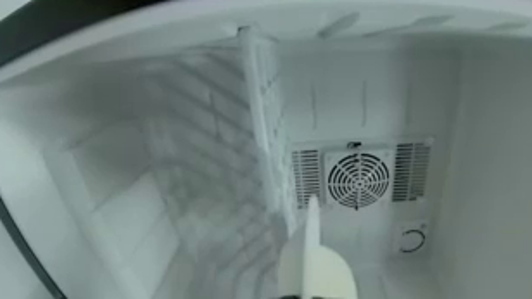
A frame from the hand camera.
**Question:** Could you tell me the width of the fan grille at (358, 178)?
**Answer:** Looks like 7.9 cm.

